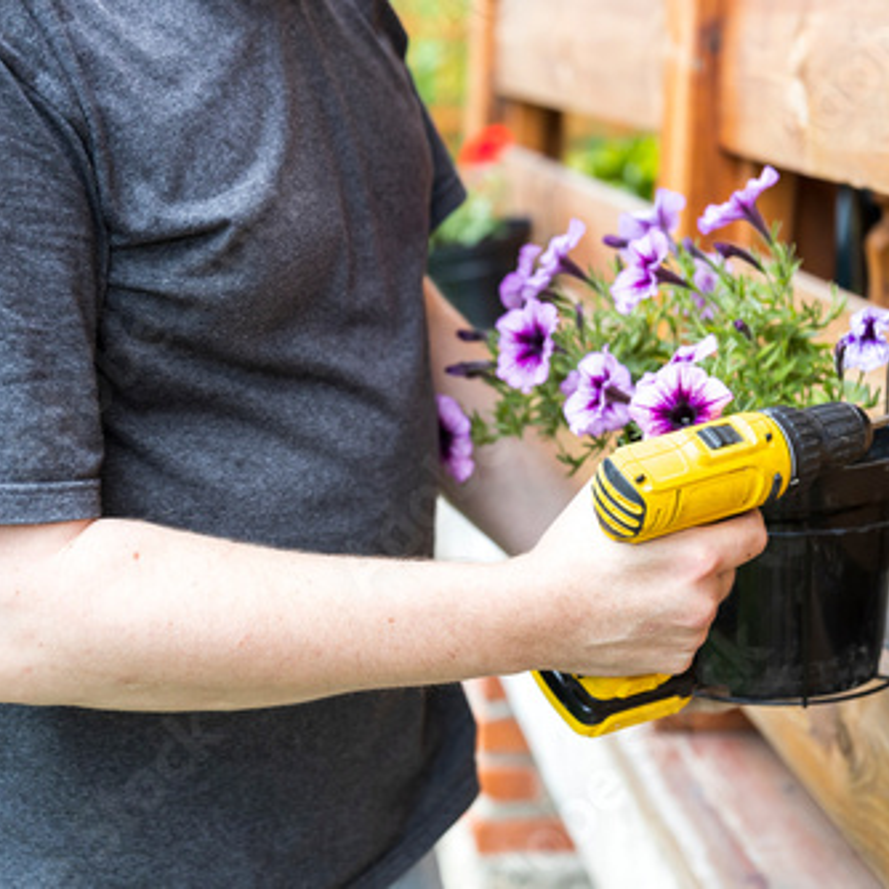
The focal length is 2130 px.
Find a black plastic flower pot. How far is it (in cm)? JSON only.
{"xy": [815, 586], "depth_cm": 108.0}
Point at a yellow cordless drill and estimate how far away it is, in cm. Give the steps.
Location: (690, 501)
Edges: (560, 714), (781, 408)
Size in the image = sqrt((781 - 560)**2 + (714 - 408)**2) = 377 px
Real size ~ 16.8 cm
Distance = focal length * real size / size in the image = 2130 * 16.8 / 377 = 94.9 cm
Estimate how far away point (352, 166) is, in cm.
112.0
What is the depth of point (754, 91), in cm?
149.9
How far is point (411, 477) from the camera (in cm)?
114.0
